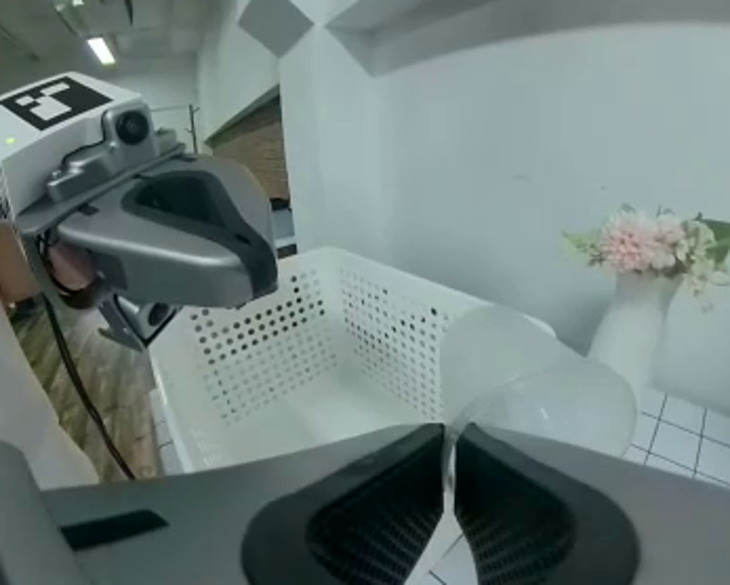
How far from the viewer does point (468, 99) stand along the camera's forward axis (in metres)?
0.64

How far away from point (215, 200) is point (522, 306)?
721 mm

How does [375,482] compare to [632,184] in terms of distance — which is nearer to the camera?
[375,482]

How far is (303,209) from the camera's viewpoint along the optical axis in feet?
4.12

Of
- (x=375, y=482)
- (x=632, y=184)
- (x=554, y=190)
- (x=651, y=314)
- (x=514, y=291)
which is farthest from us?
(x=514, y=291)

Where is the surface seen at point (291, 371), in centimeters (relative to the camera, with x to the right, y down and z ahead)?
(-11.4, 11.9, 49.3)

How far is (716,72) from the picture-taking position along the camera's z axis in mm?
199

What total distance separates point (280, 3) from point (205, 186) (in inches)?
41.96

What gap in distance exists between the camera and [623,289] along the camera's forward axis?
27.4 centimetres

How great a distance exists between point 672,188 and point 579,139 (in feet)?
0.63

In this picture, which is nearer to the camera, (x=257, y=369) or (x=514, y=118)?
(x=257, y=369)

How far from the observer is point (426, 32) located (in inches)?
26.79

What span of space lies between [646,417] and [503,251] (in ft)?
1.57

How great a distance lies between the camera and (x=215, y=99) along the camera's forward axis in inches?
126.61

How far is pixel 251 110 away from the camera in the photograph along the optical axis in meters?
2.29

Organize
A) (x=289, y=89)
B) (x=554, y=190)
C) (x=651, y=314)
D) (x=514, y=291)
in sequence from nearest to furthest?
(x=651, y=314) < (x=554, y=190) < (x=514, y=291) < (x=289, y=89)

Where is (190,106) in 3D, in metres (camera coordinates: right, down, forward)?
(-2.851, -2.743, 4.390)

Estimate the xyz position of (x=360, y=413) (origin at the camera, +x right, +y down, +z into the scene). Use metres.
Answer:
(-0.011, 0.177, 0.462)

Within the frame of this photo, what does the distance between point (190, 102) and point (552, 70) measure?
5.65 metres

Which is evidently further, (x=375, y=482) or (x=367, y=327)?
(x=367, y=327)

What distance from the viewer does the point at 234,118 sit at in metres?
2.70

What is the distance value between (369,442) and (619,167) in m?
0.58

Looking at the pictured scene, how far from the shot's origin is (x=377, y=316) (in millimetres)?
435
